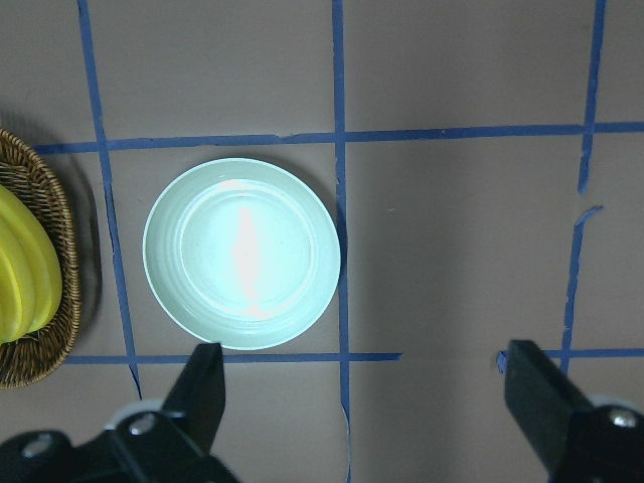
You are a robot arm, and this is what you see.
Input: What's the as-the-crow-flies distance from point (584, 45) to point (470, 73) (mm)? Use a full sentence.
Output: Going straight from point (584, 45) to point (470, 73) covers 106 mm.
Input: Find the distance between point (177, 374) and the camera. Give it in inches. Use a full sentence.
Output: The depth of point (177, 374) is 21 in.
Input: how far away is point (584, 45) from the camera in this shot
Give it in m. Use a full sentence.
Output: In this image, the depth of point (584, 45) is roughly 0.43 m.
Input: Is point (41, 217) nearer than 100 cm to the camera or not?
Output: yep
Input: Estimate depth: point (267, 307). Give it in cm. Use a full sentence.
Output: From the viewpoint of this photo, point (267, 307) is 50 cm away.
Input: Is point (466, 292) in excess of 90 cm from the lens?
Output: nope
